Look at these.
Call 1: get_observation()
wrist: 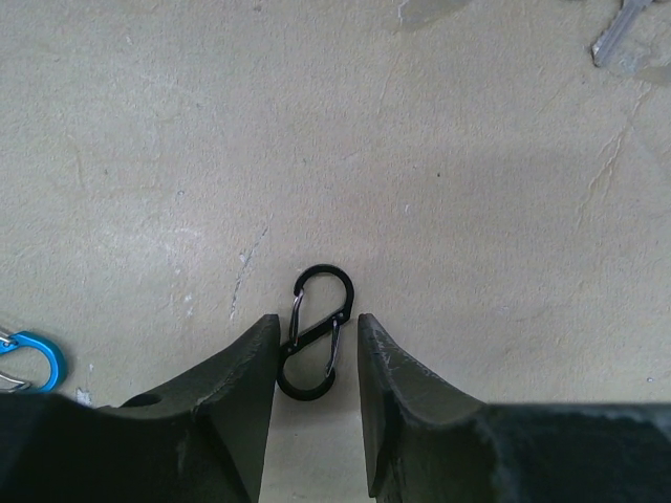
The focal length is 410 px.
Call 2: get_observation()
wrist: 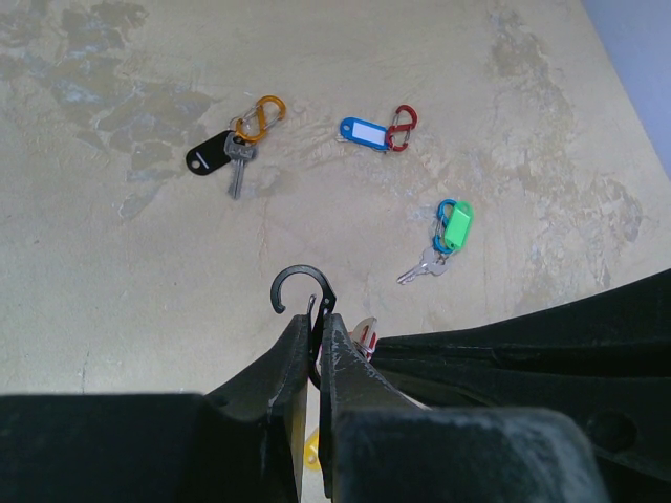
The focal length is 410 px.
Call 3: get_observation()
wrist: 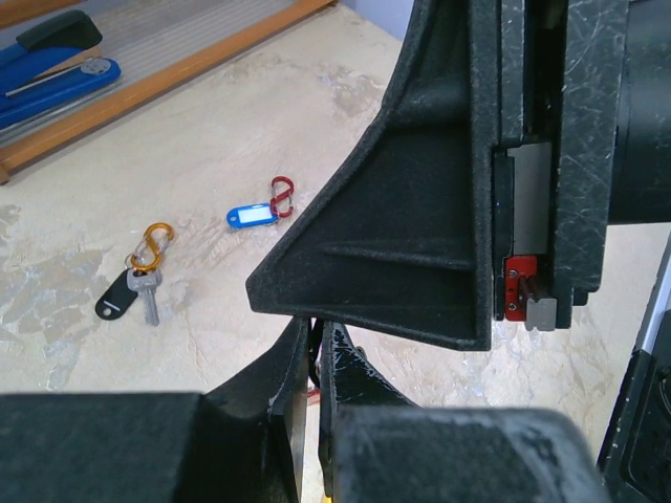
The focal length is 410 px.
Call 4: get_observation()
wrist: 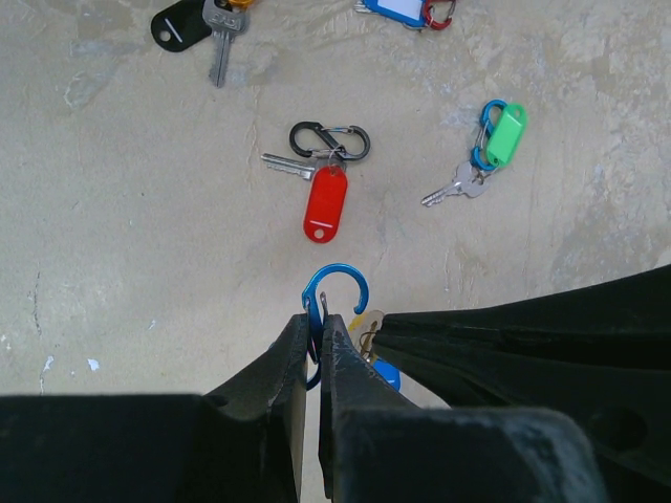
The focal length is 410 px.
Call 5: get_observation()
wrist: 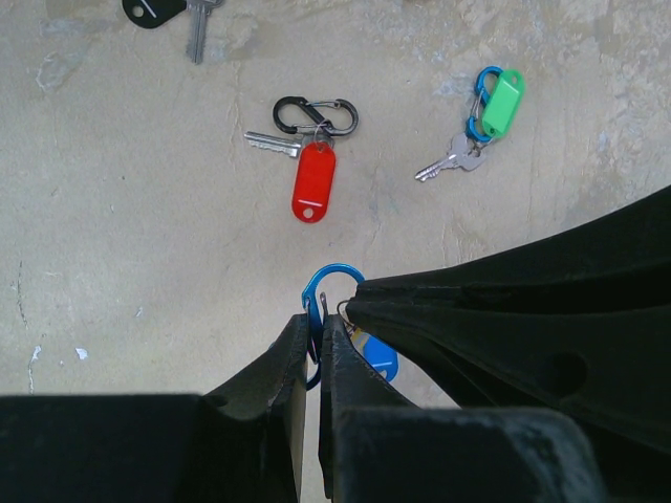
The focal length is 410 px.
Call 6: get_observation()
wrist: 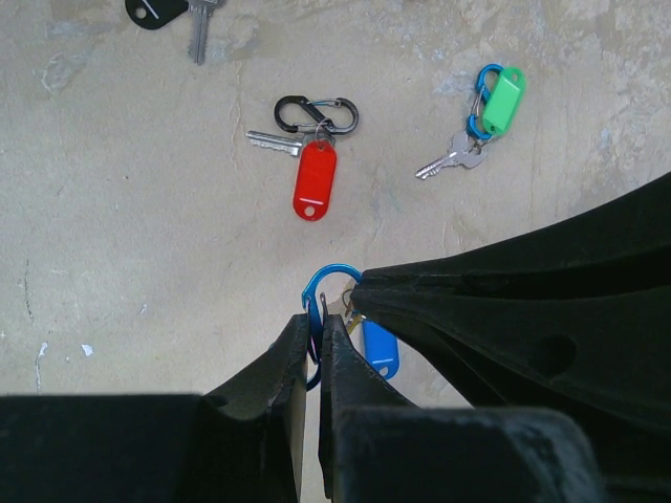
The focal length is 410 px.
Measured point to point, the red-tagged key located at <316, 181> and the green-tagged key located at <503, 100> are 139 mm apart.
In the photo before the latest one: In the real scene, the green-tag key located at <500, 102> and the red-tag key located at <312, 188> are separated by 139 mm, point to point.
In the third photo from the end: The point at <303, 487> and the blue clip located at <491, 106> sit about 274 mm from each other.
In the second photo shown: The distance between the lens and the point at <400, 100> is 381 mm.
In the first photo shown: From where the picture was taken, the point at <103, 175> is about 145 mm away.
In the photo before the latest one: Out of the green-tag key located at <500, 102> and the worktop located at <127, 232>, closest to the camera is the worktop.
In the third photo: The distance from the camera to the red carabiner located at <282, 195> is 401 mm.
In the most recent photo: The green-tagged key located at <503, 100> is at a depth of 271 mm.
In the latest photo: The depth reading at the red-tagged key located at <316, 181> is 249 mm.
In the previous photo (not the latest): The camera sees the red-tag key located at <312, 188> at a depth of 247 mm.
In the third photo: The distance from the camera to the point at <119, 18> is 484 mm.
